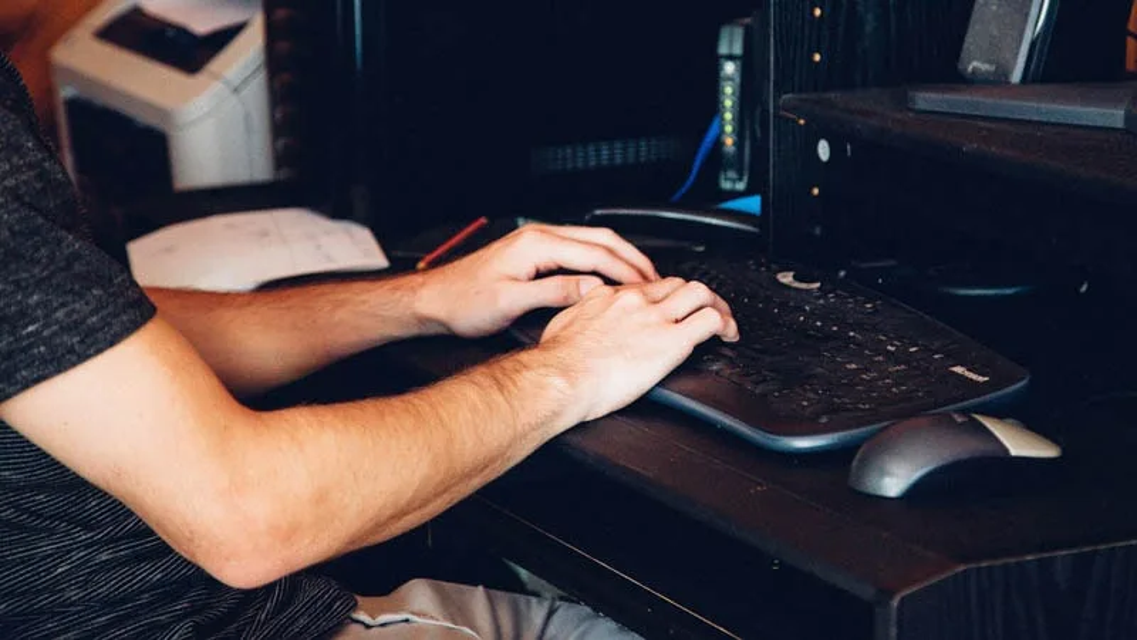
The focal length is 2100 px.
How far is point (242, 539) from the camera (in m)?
1.170
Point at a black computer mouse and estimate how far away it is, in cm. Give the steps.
Pixel: (940, 448)
Edge pixels: (852, 468), (1053, 443)
Span in the image = √((1053 − 852)² + (468 − 443)²) = 203 px
True span ≈ 11.0 cm
Depth = focal length × true span ÷ span in the image = 2100 × 11.0 ÷ 203 = 113.8 cm
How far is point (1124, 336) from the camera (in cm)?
143.8
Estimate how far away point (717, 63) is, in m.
1.971
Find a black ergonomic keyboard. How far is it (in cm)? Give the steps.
Pixel: (817, 361)
Edge pixels: (515, 332), (1026, 379)
Span in the image = √((1026 − 515)² + (379 − 332)²) = 513 px
True span ≈ 31.6 cm
Depth = focal length × true span ÷ span in the image = 2100 × 31.6 ÷ 513 = 129.4 cm
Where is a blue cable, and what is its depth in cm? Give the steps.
Pixel: (701, 157)
Edge pixels: (677, 201), (719, 118)
Span in the image = √((719 − 677)² + (201 − 118)²) = 93 px
True span ≈ 8.9 cm
Depth = focal length × true span ÷ span in the image = 2100 × 8.9 ÷ 93 = 201.0 cm
